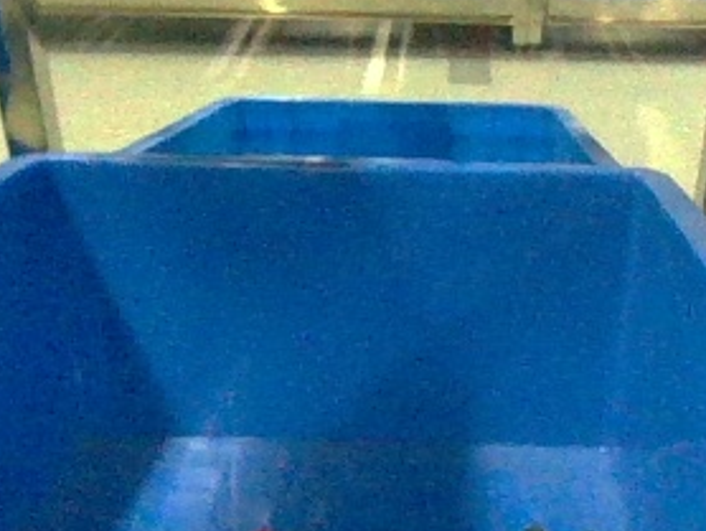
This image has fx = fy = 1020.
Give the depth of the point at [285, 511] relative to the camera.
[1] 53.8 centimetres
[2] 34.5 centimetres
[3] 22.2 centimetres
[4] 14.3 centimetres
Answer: 1
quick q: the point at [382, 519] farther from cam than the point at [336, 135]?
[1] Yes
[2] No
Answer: 2
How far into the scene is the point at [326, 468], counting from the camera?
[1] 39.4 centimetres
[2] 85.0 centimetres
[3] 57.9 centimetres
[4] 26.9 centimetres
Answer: 3
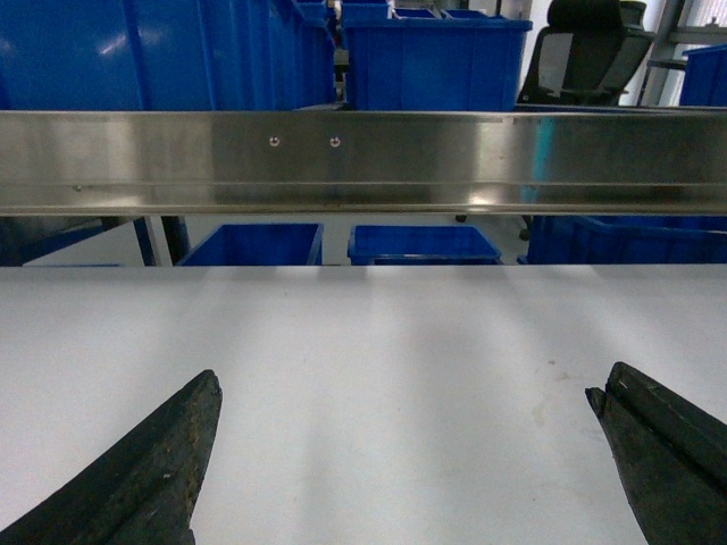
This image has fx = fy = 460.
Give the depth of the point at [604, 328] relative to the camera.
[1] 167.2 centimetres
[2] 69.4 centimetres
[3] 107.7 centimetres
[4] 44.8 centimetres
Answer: 4
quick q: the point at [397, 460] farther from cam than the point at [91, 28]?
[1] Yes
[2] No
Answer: 2
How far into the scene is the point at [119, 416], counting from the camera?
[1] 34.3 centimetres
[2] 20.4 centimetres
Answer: 1
